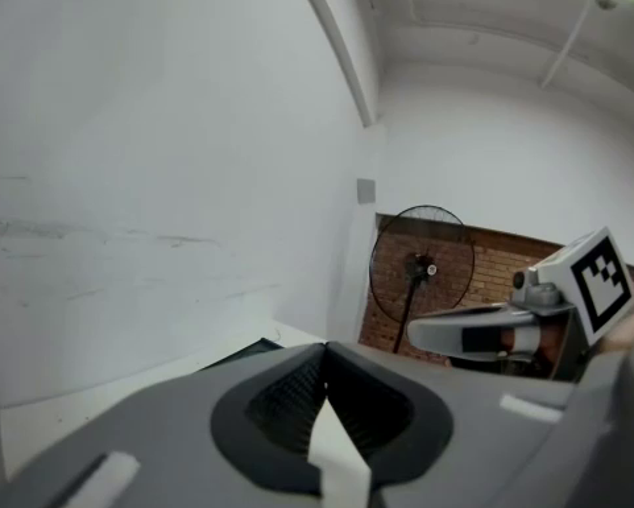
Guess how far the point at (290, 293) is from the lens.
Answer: 846 millimeters
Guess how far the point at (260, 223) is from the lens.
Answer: 599 millimeters
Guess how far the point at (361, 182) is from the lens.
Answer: 1477 millimeters
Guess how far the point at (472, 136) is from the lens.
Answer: 1258 millimeters
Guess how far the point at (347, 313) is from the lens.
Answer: 1599 millimeters
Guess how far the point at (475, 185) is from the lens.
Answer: 1273 millimeters
